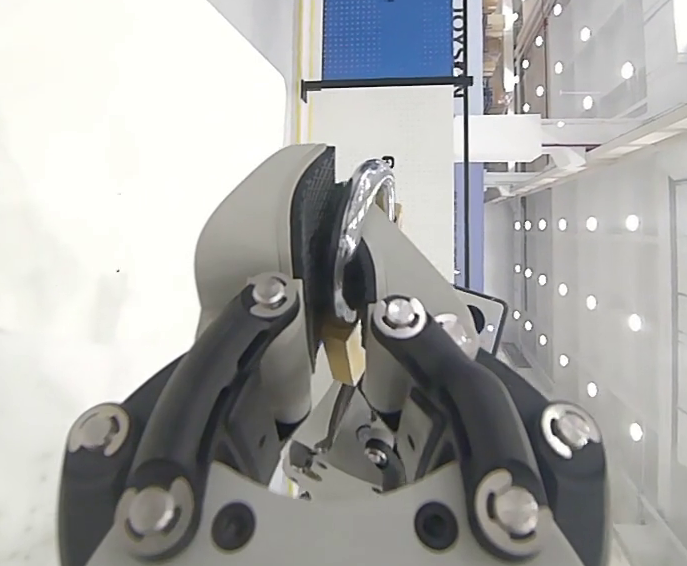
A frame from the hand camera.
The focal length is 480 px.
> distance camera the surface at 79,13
about 10.9 inches
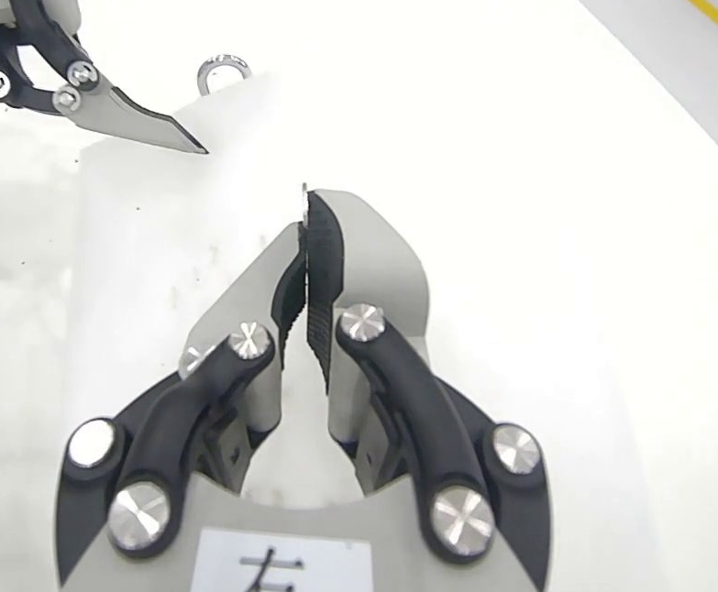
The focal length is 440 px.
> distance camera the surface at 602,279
about 10.6 inches
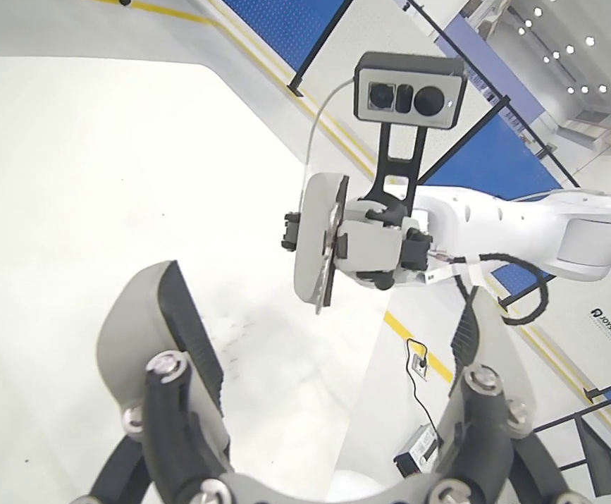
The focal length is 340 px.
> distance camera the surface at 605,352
about 116.4 inches
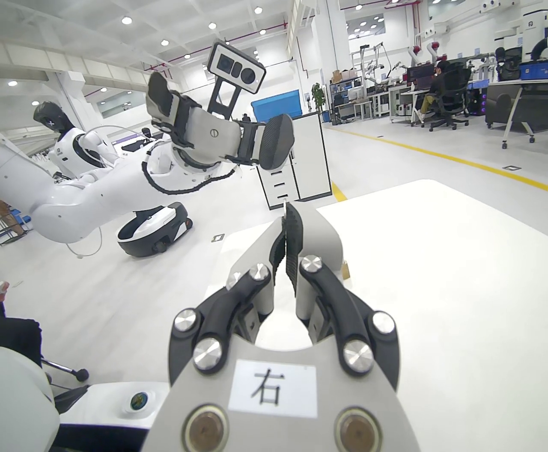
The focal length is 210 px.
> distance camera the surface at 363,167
about 118.0 inches
